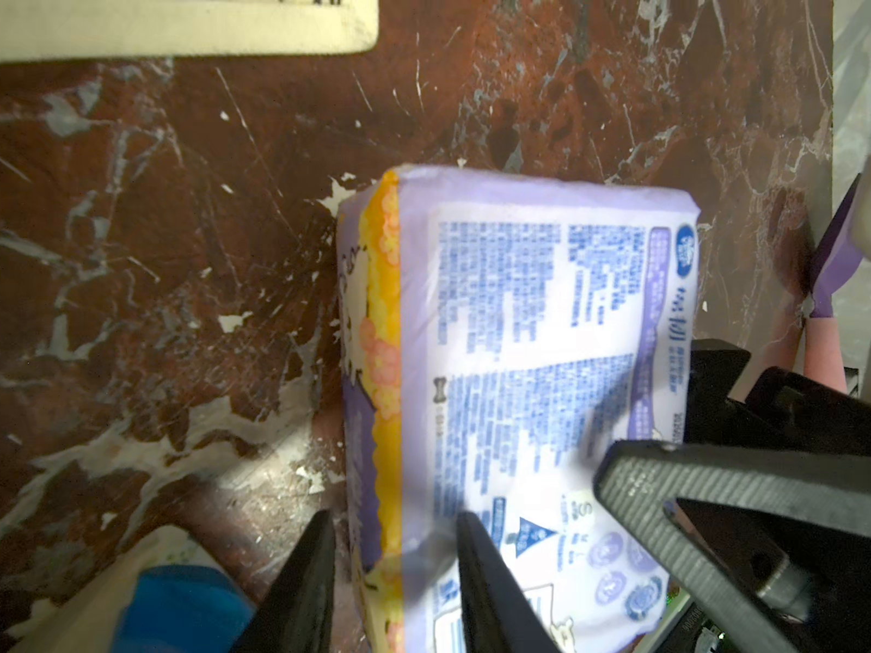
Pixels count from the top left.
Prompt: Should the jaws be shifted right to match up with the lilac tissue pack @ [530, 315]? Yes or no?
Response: Yes

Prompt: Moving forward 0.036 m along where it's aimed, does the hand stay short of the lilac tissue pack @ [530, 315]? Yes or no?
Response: No

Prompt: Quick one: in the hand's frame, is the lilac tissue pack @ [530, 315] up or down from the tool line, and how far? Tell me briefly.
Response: Around 0.050 m up, I think.

